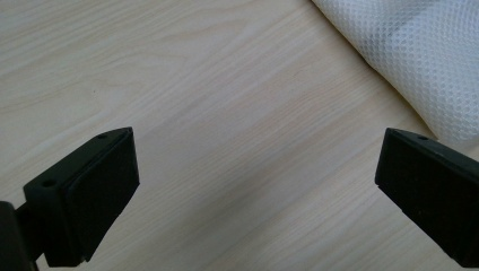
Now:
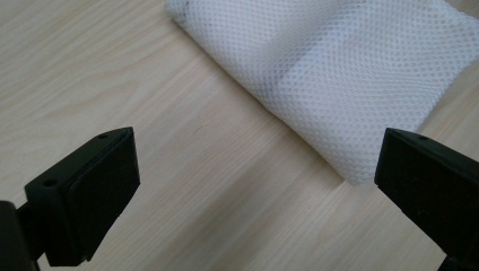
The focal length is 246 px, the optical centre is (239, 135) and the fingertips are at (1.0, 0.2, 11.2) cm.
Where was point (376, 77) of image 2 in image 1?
out of view
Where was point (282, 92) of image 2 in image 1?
[389, 49]
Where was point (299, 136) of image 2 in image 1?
[399, 93]
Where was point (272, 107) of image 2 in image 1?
[375, 64]
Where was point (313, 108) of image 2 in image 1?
[421, 66]
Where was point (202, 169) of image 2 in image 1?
[300, 108]
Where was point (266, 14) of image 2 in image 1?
out of view
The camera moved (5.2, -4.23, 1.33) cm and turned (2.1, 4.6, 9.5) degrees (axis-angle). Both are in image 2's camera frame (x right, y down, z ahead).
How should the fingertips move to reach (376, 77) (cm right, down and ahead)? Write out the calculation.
Same point in image 1: out of view, so can't triangulate
Depth ≈ 17.1 cm
Right of the camera = (x - centre x) × depth / focal length = (376 - 239) × 17.1 / 246 = 9.5 cm
Down from the camera = (y - centre y) × depth / focal length = (77 - 135) × 17.1 / 246 = -4.0 cm
Offset = (right, down, depth) - fingertips = (9.5, -4.0, 17.1) - (1.0, 0.2, 11.2) = (8.5, -4.2, 5.9) cm
Would closing now pinch that exact spot? no
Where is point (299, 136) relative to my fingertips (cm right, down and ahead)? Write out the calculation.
Same point in image 1: (399, 93)
Lens distortion: small
With the camera's turn undone = (399, 93) rotated by (-2.1, -4.6, -9.5) degrees = (364, 81)
Parallax in x = 364 - 299 = 65 px
Pixels from centre = 364 - 239 = 125 px
Depth = (focal length × move right - pixels from centre × move ahead) / parallax = (246 × 5.2 - 125 × 1.33) / 65 = (1279.2 - 166.25) / 65 = 1112.95 / 65 = 17.1 cm
Right of the camera = (x - centre x) × depth / focal length = (299 - 239) × 17.1 / 246 = 4.2 cm
Down from the camera = (y - centre y) × depth / focal length = (136 - 135) × 17.1 / 246 = 0.1 cm
Offset = (right, down, depth) - fingertips = (4.2, 0.1, 17.1) - (1.0, 0.2, 11.2) = (3.2, -0.1, 5.9) cm
Would closing now pinch that exact spot? no
